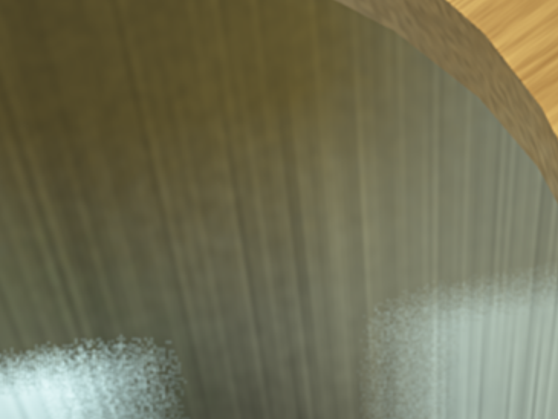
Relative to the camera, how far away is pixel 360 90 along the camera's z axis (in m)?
0.020

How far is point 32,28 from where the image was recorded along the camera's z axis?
0.018 meters

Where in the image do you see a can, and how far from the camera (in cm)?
(208,276), 2.1 cm

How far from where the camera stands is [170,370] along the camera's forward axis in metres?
0.022

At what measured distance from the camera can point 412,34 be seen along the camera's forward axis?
20mm
